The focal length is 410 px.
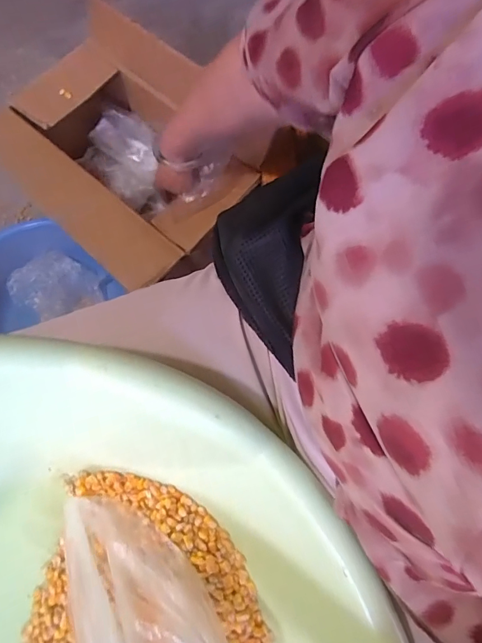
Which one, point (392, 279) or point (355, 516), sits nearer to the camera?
point (392, 279)

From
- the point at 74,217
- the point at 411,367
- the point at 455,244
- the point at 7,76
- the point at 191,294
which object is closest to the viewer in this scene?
the point at 455,244

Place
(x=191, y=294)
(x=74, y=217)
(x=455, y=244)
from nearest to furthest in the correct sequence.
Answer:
1. (x=455, y=244)
2. (x=191, y=294)
3. (x=74, y=217)

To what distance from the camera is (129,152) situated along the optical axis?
667 millimetres

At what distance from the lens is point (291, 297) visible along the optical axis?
1.116 ft

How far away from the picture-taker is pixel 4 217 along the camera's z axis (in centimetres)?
88.1

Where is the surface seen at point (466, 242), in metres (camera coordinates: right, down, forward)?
(0.085, -0.031, 0.159)

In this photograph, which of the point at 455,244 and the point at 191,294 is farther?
the point at 191,294

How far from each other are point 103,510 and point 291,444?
0.20 meters

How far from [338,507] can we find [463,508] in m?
0.16

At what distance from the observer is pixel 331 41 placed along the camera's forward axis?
21.3cm

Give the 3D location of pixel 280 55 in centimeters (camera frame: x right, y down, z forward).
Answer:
(2.5, -17.3, 25.2)

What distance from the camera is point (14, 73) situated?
1.06m

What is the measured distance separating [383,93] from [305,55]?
0.252 ft

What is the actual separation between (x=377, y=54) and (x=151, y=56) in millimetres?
473

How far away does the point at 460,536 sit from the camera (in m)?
0.18

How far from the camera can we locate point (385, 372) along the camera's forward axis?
19.3 centimetres

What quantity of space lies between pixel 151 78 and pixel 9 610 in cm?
65.2

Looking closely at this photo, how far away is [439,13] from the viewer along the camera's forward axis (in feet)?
0.49

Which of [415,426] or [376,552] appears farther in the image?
[376,552]

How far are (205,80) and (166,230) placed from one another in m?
0.21

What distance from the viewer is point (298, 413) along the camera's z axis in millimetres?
346

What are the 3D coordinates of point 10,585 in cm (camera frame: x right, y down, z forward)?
(-21.3, 23.8, 39.1)
